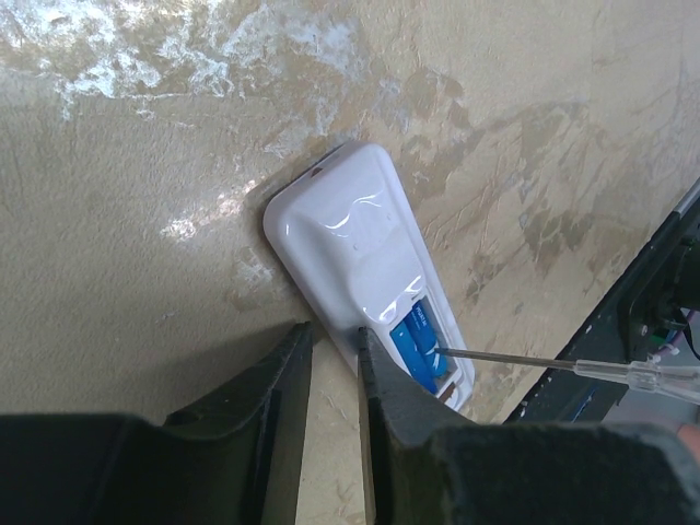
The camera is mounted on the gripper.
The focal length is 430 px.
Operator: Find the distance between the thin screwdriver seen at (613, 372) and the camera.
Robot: 130 mm.
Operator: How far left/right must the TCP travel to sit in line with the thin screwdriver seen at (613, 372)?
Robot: Right by 87 mm.
